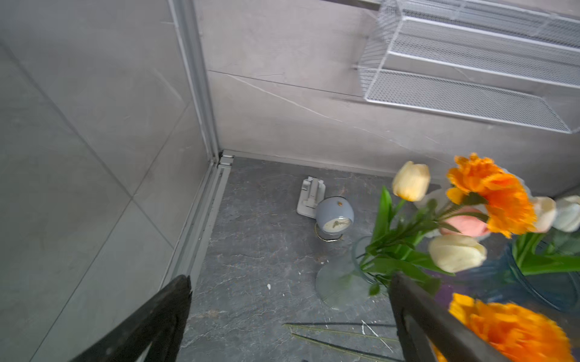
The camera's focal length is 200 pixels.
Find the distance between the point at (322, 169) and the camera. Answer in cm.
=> 64.3cm, roughly.
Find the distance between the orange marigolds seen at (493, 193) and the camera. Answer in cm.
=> 18.3cm, roughly.
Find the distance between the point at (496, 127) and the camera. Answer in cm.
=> 54.2cm, roughly.
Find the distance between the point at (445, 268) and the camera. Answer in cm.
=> 20.4cm, roughly.
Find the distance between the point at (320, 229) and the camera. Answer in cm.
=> 52.4cm, roughly.
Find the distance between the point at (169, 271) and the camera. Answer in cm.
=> 46.7cm, roughly.
